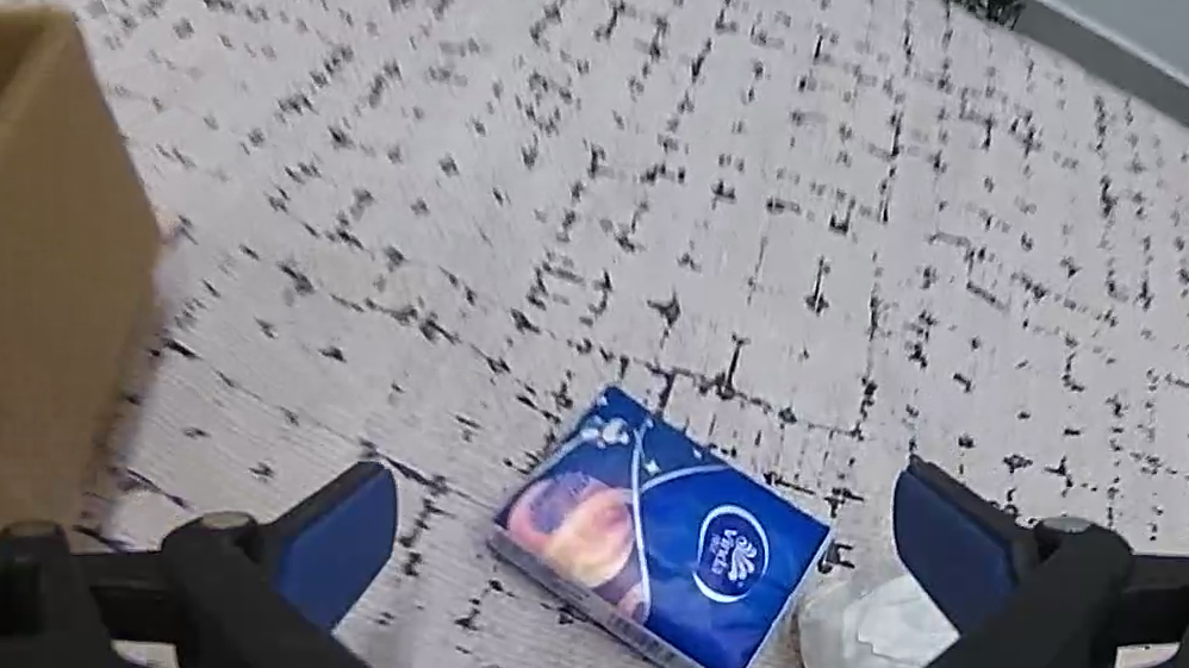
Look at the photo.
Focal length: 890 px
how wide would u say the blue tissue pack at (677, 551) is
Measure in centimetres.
Roughly 7.2 centimetres

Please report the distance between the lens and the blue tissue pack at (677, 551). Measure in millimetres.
Roughly 212 millimetres

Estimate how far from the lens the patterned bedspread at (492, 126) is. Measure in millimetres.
Roughly 311 millimetres

